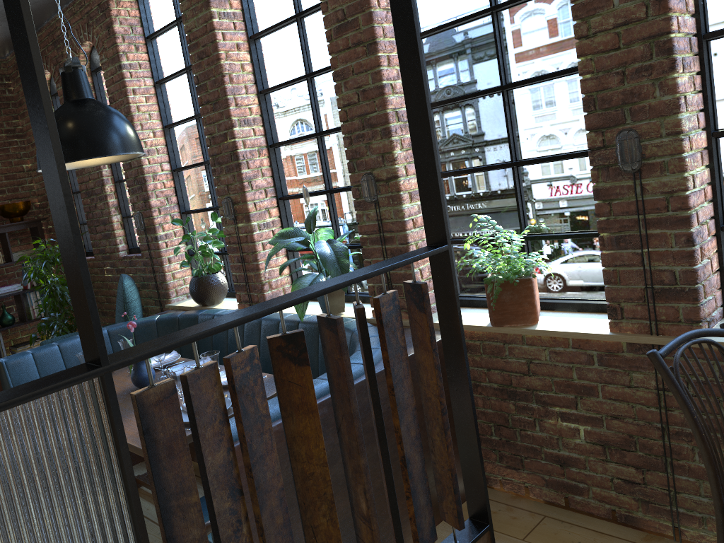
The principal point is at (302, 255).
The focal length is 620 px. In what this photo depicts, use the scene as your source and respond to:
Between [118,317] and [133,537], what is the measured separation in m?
4.18

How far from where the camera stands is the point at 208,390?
0.87 meters

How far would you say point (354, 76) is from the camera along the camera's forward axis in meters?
3.05

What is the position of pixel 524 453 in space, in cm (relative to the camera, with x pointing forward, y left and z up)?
(278, -99, -89)

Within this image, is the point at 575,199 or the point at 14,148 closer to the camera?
the point at 575,199

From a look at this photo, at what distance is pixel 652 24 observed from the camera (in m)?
2.06

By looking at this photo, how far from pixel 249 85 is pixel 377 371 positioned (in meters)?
2.18

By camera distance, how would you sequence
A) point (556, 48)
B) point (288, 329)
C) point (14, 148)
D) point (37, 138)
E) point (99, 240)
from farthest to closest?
point (14, 148)
point (99, 240)
point (288, 329)
point (556, 48)
point (37, 138)

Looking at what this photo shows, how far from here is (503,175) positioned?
2.89 m

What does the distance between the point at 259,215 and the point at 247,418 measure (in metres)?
3.09

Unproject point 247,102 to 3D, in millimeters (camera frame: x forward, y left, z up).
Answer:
(3909, 348, 957)

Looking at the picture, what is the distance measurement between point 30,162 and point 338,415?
6.20m

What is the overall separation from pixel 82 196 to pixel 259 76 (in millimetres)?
2491

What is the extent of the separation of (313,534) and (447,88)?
8.06 ft

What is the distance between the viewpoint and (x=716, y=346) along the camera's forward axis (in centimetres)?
197

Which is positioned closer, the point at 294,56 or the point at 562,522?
the point at 562,522

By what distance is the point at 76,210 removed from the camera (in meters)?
6.07

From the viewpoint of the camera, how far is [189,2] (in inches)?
153

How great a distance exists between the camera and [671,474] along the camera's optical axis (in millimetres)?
2343

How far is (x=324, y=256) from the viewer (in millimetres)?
3203

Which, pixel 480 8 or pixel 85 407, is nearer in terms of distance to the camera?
pixel 85 407

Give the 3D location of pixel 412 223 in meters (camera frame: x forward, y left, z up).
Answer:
(3.05, -0.54, 0.16)

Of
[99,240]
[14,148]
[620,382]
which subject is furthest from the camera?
[14,148]
